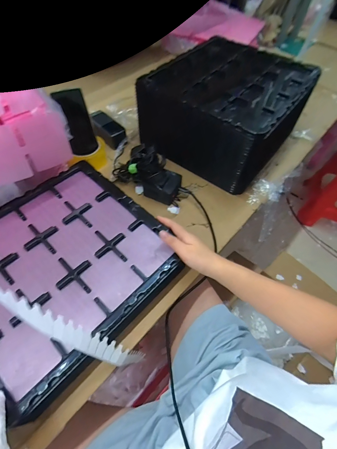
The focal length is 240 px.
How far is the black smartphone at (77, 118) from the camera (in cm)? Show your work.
Edge pixels: (64, 90), (89, 154)
Physical size across the view ≈ 17.8 cm
Size in pixels = √((89 - 64)² + (154 - 90)²) = 69 px
Depth = focal length × physical size / size in pixels = 240 × 17.8 / 69 = 61.9 cm
